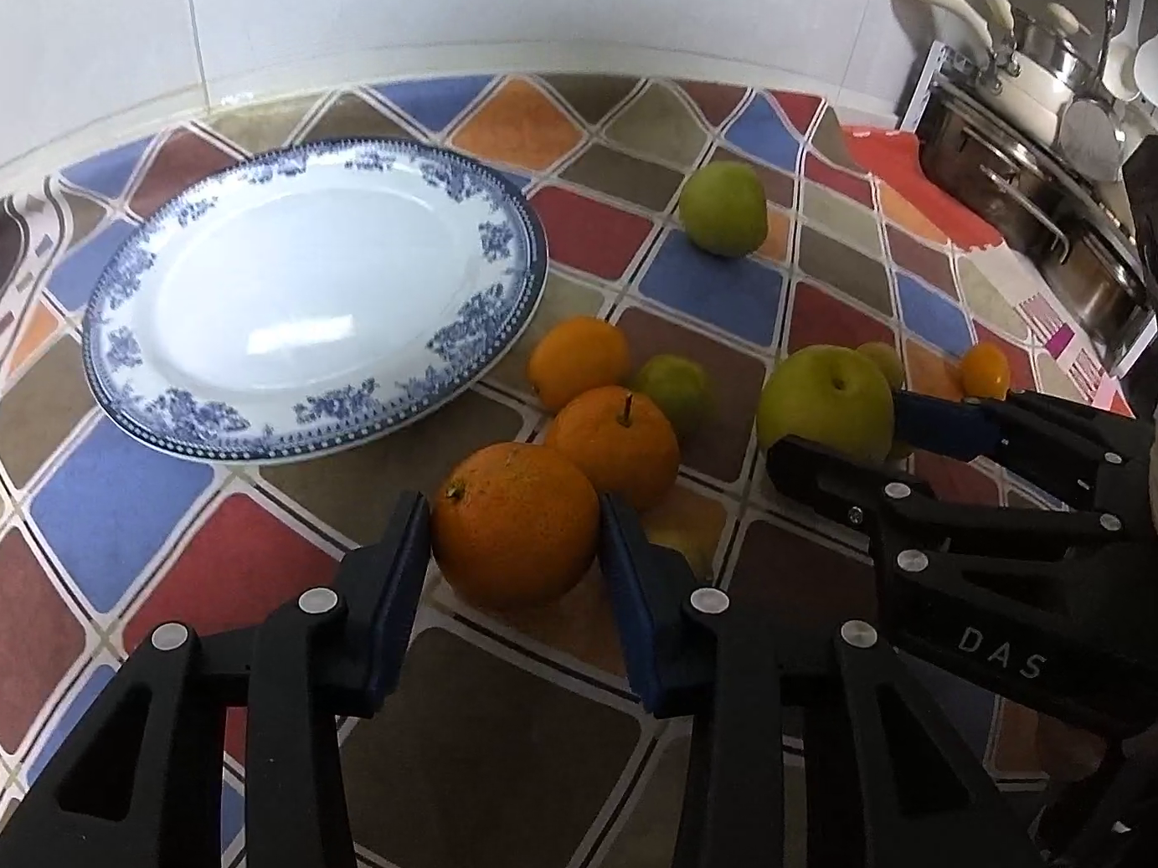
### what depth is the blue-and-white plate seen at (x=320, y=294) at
0.207 metres

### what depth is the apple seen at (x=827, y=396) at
0.135 metres

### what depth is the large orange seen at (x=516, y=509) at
0.103 metres

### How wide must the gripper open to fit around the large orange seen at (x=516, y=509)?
0.036 metres

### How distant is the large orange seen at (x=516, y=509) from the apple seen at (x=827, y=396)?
0.102 metres

